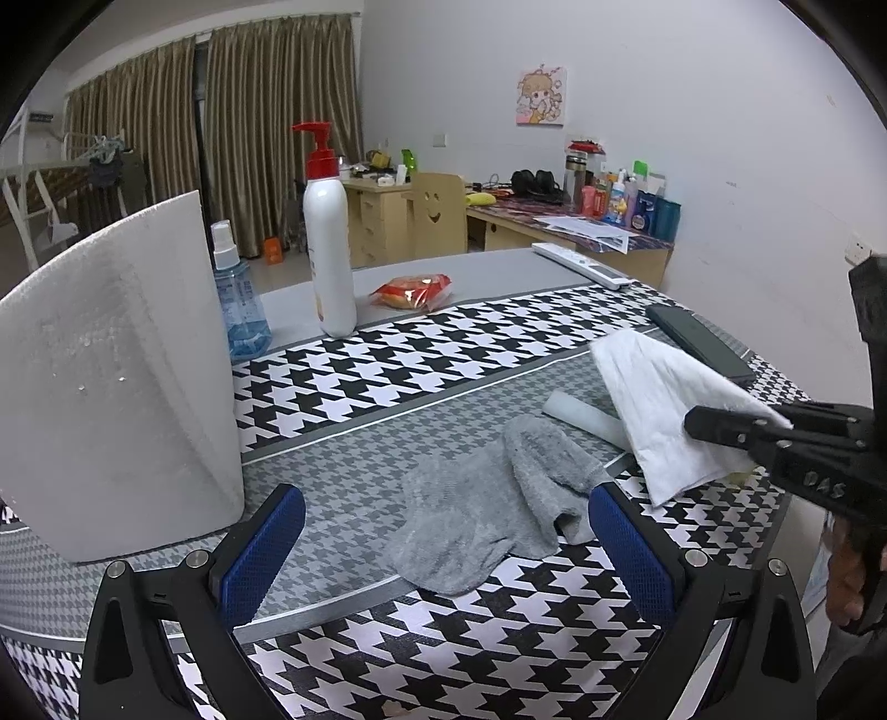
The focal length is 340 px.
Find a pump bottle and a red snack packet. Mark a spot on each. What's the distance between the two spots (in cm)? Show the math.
Pump bottle: pixel (330, 233), depth ≈ 24.9 cm
Red snack packet: pixel (413, 291), depth ≈ 34.5 cm
Difference in the image plane ≈ 6.7 cm
Depth difference = 34.5 - 24.9 = 9.6 cm
Straight-line distance = √(difference in the image plane² + depth difference²) = √(6.7² + 9.6²) = 11.7 cm
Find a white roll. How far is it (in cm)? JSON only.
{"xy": [582, 416], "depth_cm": 22.2}
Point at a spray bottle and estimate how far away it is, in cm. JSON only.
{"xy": [239, 299], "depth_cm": 25.1}
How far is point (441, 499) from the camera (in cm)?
16.5
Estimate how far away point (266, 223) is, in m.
2.827
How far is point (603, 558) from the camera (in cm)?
14.8
